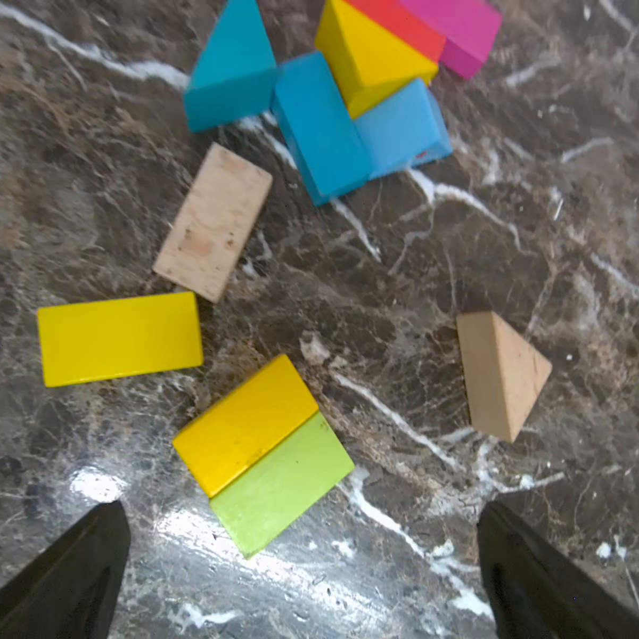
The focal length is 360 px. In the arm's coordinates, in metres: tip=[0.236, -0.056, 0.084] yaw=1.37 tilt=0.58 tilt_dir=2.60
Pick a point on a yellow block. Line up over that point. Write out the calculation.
Yellow block: pixel (119, 338)
Going straight down, the gripper lands at: (267, 453)
Error right in the image: about -0.062 m
Error up in the image: about 0.047 m
Image right, in the arm's axes = (cos(yaw), sin(yaw)) = (cos(1.37), sin(1.37)) = (0.199, 0.980)
Image up, in the arm's axes = (-sin(yaw), cos(yaw)) = (-0.980, 0.199)
Move = error right * image right + error up * image up = -0.062 * (0.199, 0.980) + 0.047 * (-0.980, 0.199) = (-0.058, -0.051) m
Goal = tip + move = (0.236, -0.056) + (-0.058, -0.051) = (0.178, -0.107) m
Length of the move = sqrt((-0.058)^2 + (-0.051)^2) = 0.077 m
Lined up before moving (within 0.02 m)? 0.077 >= 0.02, so no
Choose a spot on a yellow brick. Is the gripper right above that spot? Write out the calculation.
Yellow brick: pixel (374, 63)
Going straight down, the gripper lands at: (267, 453)
Error right in the image: about 0.044 m
Error up in the image: about 0.161 m
Image right, in the arm's axes = (cos(yaw), sin(yaw)) = (cos(1.37), sin(1.37)) = (0.199, 0.980)
Image up, in the arm's axes = (-sin(yaw), cos(yaw)) = (-0.980, 0.199)
Move = error right * image right + error up * image up = 0.044 * (0.199, 0.980) + 0.161 * (-0.980, 0.199) = (-0.149, 0.075) m
Goal = tip + move = (0.236, -0.056) + (-0.149, 0.075) = (0.087, 0.019) m
Length of the move = sqrt((-0.149)^2 + 0.075^2) = 0.167 m
Lined up (within 0.02 m)? 0.167 >= 0.02, so no
